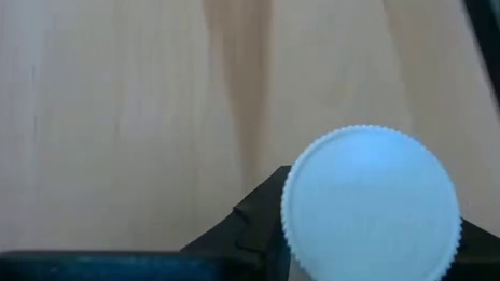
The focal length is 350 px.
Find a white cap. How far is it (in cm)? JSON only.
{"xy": [371, 218], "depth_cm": 5.6}
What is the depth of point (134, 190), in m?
0.107
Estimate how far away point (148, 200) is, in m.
0.107
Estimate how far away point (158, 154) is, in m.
0.112
